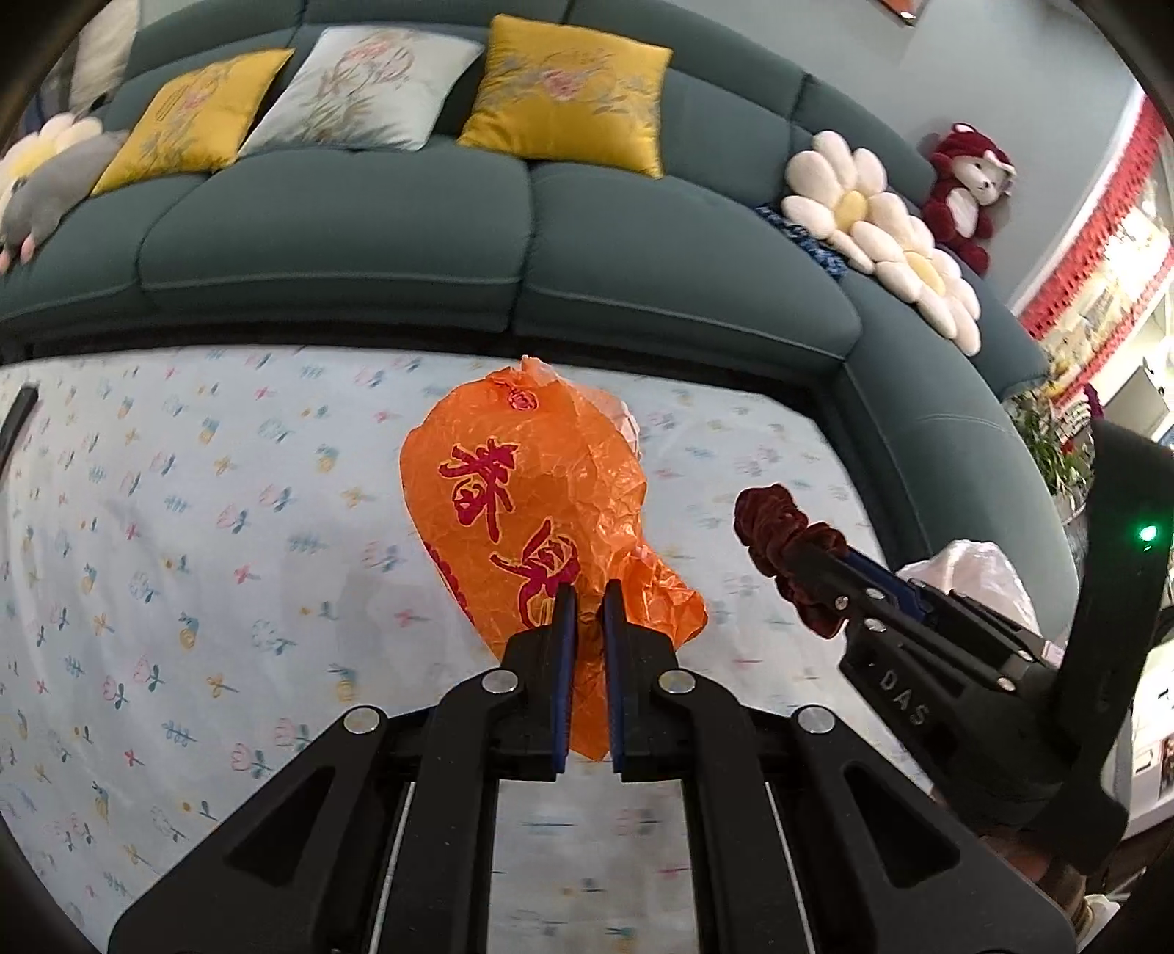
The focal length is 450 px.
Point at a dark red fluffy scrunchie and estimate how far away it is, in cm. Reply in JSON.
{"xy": [768, 521], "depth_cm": 19.7}
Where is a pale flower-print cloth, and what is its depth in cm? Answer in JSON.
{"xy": [218, 574], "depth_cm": 18.2}
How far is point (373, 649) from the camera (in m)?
0.196
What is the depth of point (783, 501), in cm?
20.3
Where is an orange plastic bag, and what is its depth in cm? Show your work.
Location: (523, 488)
Edges: (467, 615), (644, 493)
Size in pixels = √((644 - 467)² + (615 - 493)²) = 215 px
Physical size ≈ 6.6 cm
Depth = focal length × physical size / size in pixels = 450 × 6.6 / 215 = 13.8 cm
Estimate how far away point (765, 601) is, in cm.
27.8
